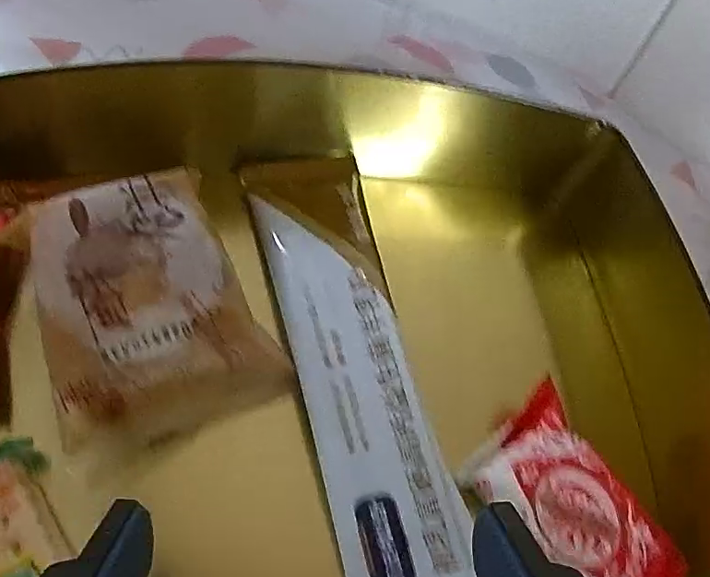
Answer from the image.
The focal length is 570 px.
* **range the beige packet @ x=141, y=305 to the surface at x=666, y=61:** 34 centimeters
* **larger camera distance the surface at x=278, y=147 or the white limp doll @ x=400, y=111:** Not in frame
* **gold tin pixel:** x=639, y=231
